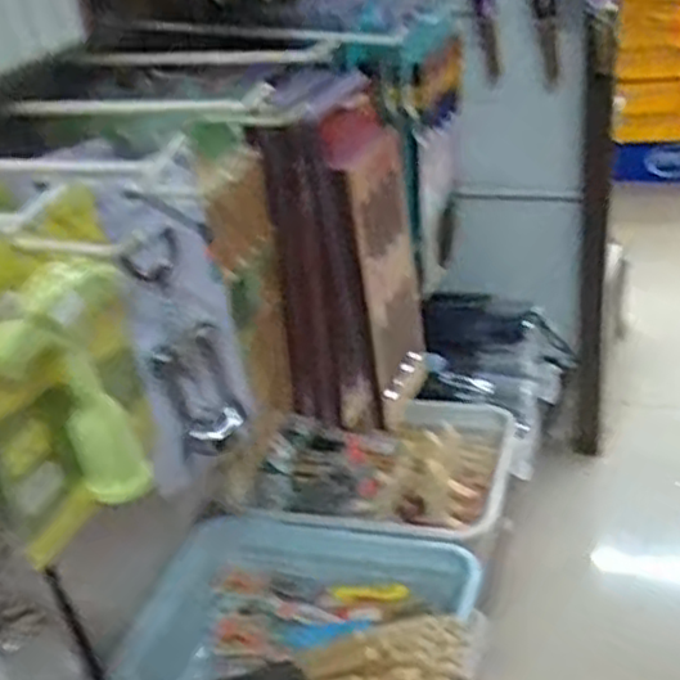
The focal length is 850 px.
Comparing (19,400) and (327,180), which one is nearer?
(19,400)

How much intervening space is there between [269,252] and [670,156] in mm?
2039

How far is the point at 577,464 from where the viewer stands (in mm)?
1511

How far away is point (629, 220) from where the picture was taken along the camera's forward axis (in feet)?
8.15

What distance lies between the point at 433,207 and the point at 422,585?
0.42 metres

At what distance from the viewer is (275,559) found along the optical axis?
98.9 centimetres

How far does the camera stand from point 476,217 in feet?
4.21

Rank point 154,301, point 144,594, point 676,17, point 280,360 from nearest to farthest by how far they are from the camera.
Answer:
point 154,301 < point 280,360 < point 144,594 < point 676,17

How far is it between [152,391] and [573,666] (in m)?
1.16

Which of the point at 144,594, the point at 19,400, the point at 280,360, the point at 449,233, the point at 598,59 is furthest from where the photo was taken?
the point at 449,233

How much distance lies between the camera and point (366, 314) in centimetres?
72.8

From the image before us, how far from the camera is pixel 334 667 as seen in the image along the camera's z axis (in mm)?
672

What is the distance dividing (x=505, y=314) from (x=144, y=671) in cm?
71.6

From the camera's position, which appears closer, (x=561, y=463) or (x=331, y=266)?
(x=331, y=266)

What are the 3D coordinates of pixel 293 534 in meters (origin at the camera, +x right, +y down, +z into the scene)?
(-0.054, 0.227, 0.990)

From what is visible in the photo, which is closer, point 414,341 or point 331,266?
point 331,266

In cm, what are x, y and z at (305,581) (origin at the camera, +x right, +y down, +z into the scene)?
(-4.0, 27.9, 97.6)

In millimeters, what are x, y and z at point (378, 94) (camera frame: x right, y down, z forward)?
(36, -228, 801)

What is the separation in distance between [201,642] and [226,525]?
0.13 metres

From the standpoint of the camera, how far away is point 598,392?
148.3cm

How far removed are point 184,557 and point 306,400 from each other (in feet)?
1.03

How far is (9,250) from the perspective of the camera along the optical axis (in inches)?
17.02

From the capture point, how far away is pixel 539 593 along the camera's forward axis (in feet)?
4.63
